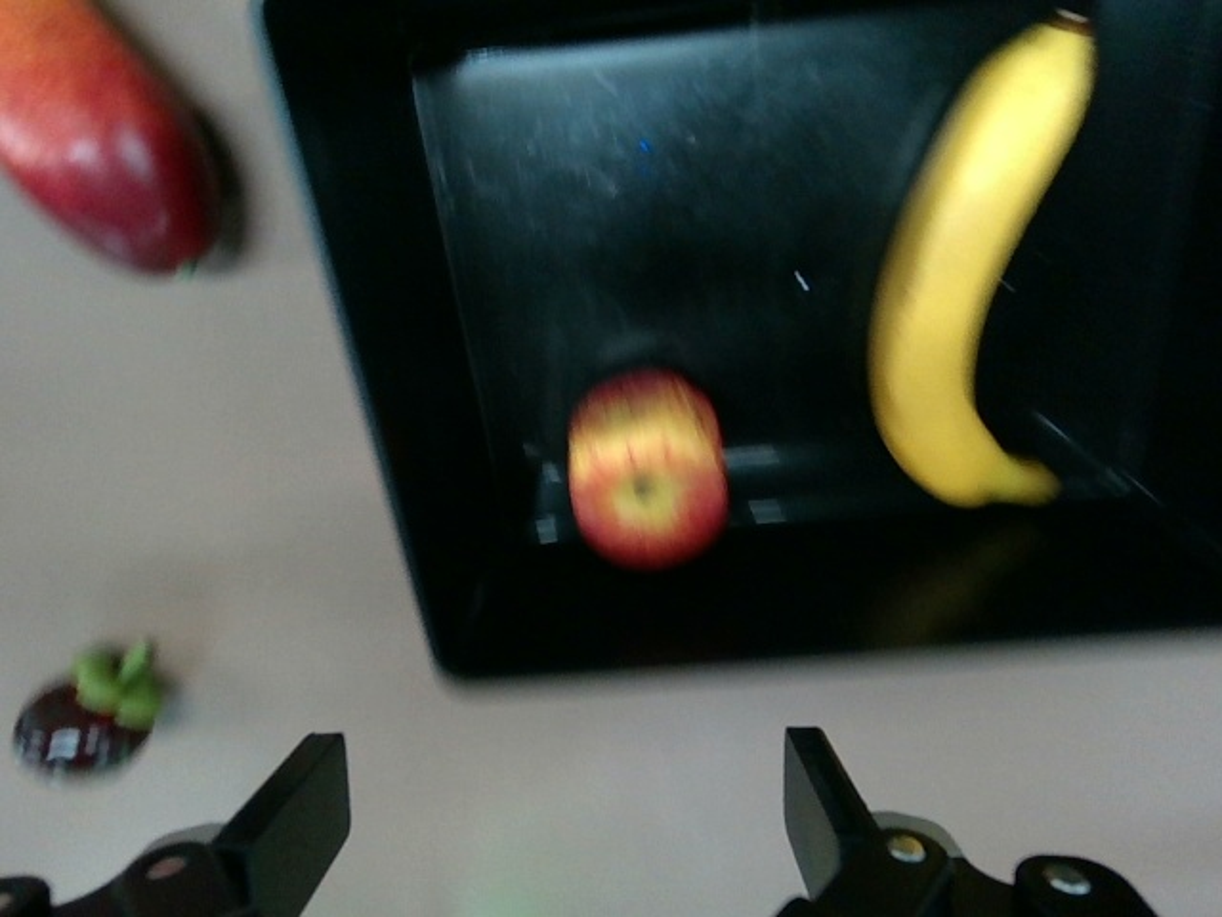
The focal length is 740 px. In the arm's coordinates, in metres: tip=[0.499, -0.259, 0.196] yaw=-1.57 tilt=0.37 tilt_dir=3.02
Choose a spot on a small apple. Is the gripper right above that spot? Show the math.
Small apple: pixel (648, 472)
Spot straight below the gripper: (604, 472)
Offset right in the picture: about 0.017 m
Offset up in the picture: about 0.000 m
Picture right, in the arm's axes = (cos(yaw), sin(yaw)) = (cos(-1.57), sin(-1.57)) = (0.001, -1.000)
Picture up, in the arm's axes = (-sin(yaw), cos(yaw)) = (1.000, 0.001)
Move = offset right * picture right + offset up * picture up = 0.017 * (0.001, -1.000) + 0.000 * (1.000, 0.001) = (0.000, -0.017) m
Target = tip + move = (0.499, -0.259) + (0.000, -0.017) = (0.499, -0.276) m
Length of the move = sqrt(0.000^2 + (-0.017)^2) = 0.017 m
Lined up (within 0.02 m)? 0.017 < 0.02, so yes
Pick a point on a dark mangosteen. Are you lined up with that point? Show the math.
Dark mangosteen: pixel (88, 711)
Spot straight below the gripper: (604, 472)
Offset right in the picture: about -0.274 m
Offset up in the picture: about -0.149 m
Picture right, in the arm's axes = (cos(yaw), sin(yaw)) = (cos(-1.57), sin(-1.57)) = (0.001, -1.000)
Picture up, in the arm's axes = (-sin(yaw), cos(yaw)) = (1.000, 0.001)
Move = offset right * picture right + offset up * picture up = -0.274 * (0.001, -1.000) + (-0.149) * (1.000, 0.001) = (-0.149, 0.274) m
Target = tip + move = (0.499, -0.259) + (-0.149, 0.274) = (0.350, 0.015) m
Length of the move = sqrt((-0.149)^2 + 0.274^2) = 0.312 m
Lined up (within 0.02 m)? 0.312 >= 0.02, so no
